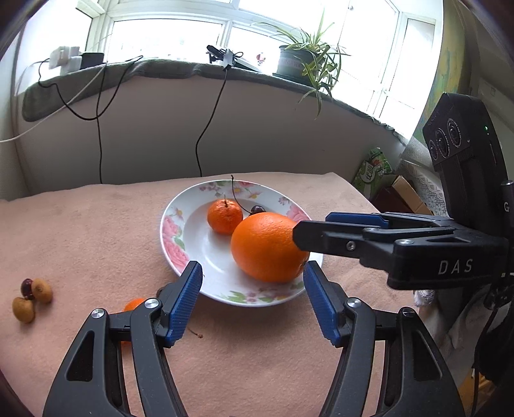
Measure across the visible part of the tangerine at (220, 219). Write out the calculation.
Physical size: about 4.0 cm
Endpoints: (213, 229), (235, 201)
Size in pixels = sqrt((235 - 213)^2 + (229 - 201)^2) = 36 px
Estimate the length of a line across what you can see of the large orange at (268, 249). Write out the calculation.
Physical size: about 6.6 cm
Endpoints: (253, 214), (282, 282)
Size in pixels = sqrt((282 - 253)^2 + (282 - 214)^2) = 74 px
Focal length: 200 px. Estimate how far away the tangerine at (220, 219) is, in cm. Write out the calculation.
Distance = focal length * physical size / size in pixels = 200 * 4.0 / 36 = 22.2 cm
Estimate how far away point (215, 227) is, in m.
0.22
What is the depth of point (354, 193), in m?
0.41
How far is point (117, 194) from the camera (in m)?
0.24
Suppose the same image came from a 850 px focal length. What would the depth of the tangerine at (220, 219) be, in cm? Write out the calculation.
Distance = focal length * physical size / size in pixels = 850 * 4.0 / 36 = 94.4 cm
